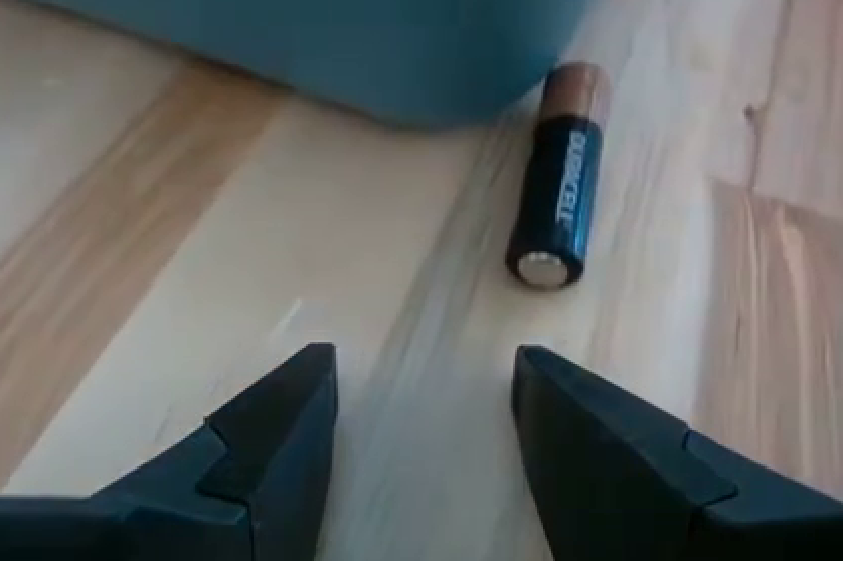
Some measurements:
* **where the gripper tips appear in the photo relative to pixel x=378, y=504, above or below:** above
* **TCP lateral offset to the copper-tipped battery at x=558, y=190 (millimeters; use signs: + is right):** 24
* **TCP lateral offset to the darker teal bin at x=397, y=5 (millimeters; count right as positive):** -6
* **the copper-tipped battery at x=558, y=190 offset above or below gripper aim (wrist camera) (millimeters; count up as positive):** 28
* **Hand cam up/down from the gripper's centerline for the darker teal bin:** up
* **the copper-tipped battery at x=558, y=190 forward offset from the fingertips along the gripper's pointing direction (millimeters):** 21
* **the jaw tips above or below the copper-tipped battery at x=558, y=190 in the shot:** below
